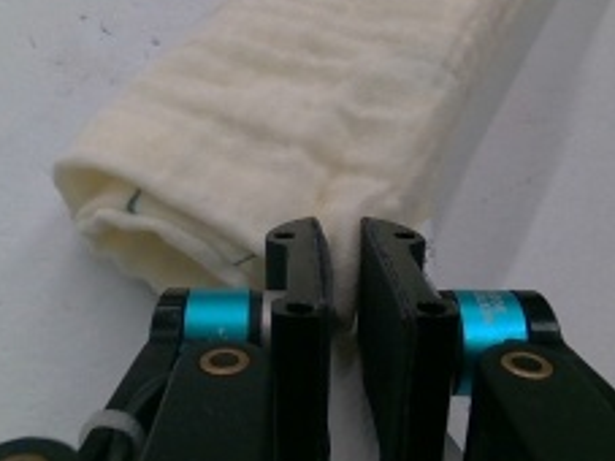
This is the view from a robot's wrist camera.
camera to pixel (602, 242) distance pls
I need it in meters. That's 0.141 m.
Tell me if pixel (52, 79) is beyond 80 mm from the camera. Yep.
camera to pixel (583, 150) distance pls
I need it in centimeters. Depth: 15.5 cm.
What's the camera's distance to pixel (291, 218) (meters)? Roughly 0.108 m.
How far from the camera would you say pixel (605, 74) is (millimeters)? It's about 171 mm away.
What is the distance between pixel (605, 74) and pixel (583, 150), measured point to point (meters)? 0.031 m or so.
